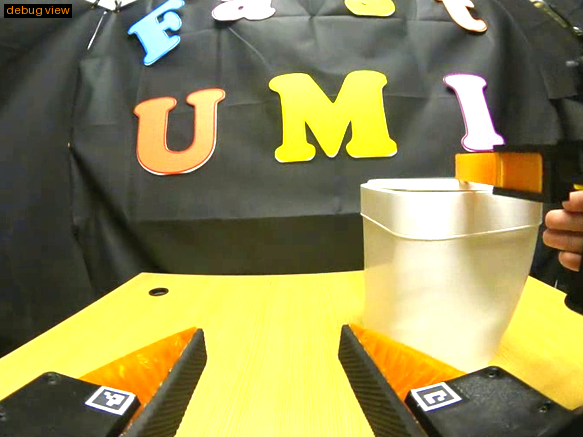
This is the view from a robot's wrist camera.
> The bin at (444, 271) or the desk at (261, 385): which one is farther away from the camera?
the desk
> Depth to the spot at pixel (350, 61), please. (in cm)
79.0 cm
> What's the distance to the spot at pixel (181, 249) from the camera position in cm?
82.4 cm
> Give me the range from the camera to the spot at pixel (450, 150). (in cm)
75.1 cm
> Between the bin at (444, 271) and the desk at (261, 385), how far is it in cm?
29.5 cm
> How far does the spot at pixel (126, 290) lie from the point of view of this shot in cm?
63.4 cm
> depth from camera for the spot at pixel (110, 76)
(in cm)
74.3 cm
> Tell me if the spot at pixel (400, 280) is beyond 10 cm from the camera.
yep
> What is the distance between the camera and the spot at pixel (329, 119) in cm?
80.2 cm
